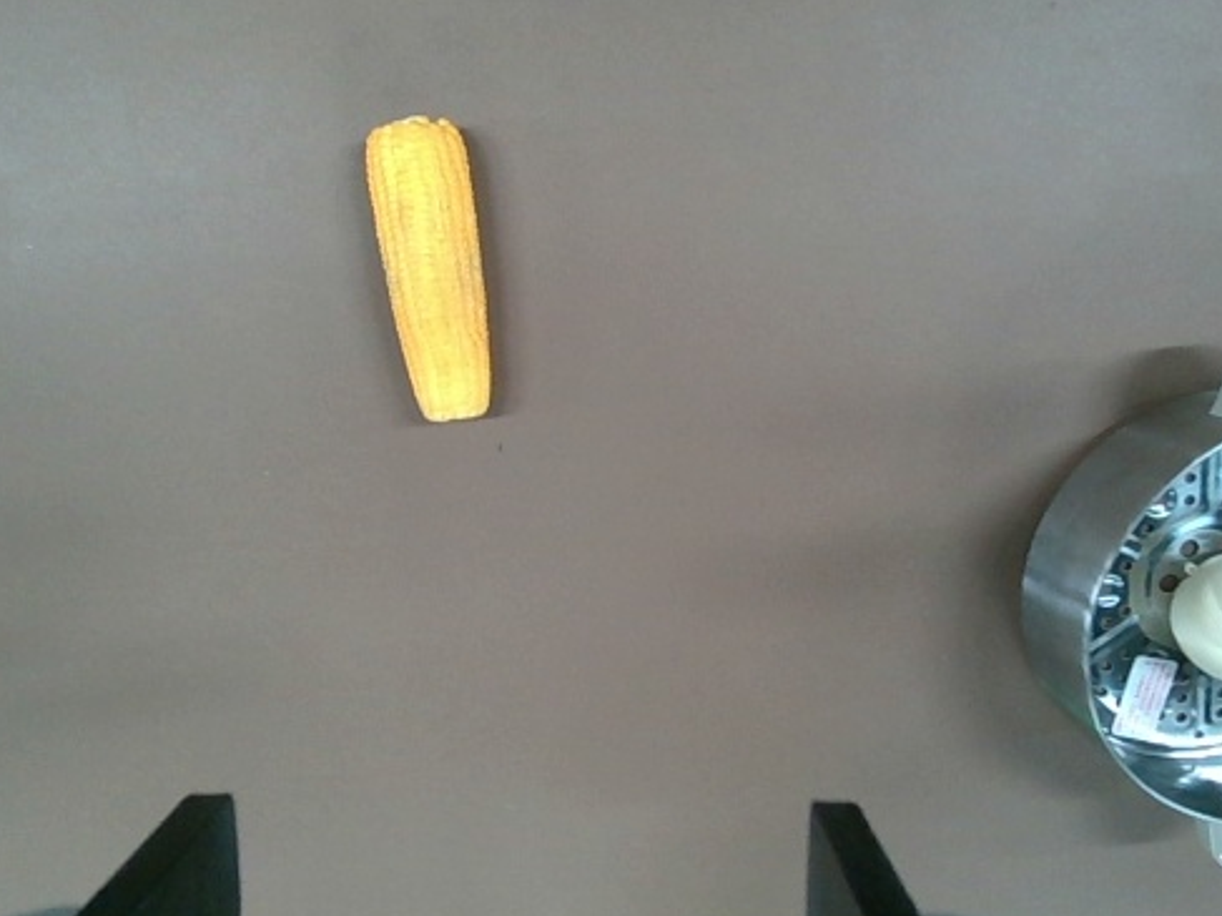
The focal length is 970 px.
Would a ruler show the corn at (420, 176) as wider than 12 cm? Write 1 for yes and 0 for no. 0
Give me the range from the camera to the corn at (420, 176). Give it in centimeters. 48.1 cm
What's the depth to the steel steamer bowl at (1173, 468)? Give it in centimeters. 49.8 cm
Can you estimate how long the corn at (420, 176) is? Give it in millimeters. 153 mm
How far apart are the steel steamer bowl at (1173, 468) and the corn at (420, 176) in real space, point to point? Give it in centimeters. 41.2 cm
